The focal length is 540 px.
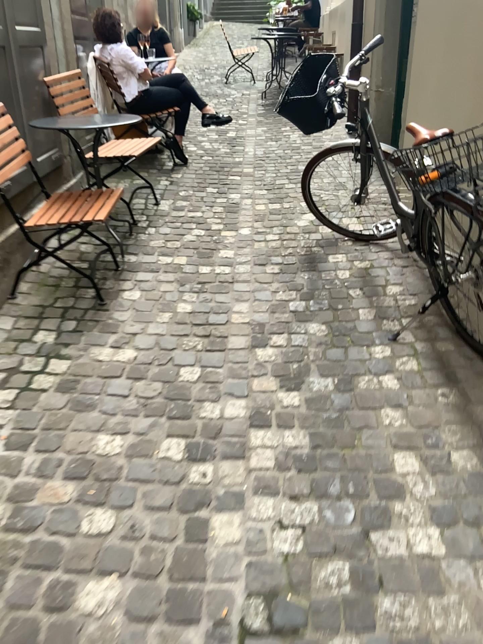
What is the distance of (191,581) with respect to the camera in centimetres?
149

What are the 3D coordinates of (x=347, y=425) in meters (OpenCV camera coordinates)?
(0.39, 0.41, 1.99)

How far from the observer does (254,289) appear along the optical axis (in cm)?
287

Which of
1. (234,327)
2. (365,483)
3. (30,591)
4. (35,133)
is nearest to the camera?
(30,591)

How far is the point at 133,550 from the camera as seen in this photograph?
156 centimetres

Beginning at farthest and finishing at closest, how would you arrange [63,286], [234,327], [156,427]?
1. [63,286]
2. [234,327]
3. [156,427]

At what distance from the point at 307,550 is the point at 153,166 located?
3782mm

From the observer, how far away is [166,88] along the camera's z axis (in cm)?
456

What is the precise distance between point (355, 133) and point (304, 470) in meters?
1.74

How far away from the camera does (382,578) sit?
1461 mm

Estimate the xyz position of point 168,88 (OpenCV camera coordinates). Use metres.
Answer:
(-0.61, -1.92, 4.57)

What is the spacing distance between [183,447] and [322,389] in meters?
0.61

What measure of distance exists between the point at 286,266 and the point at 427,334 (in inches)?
37.3

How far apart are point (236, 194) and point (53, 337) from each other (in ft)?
7.01

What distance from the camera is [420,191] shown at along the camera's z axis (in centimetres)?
215

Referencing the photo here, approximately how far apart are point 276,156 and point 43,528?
407 centimetres

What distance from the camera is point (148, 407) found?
208cm

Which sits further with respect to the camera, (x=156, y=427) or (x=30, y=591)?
(x=156, y=427)

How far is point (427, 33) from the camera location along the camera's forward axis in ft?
10.2

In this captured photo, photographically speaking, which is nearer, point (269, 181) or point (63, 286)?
point (63, 286)

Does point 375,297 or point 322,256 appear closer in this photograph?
point 375,297

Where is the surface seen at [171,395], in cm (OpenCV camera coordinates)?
(-28, 32, 215)

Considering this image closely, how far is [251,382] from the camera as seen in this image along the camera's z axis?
222cm
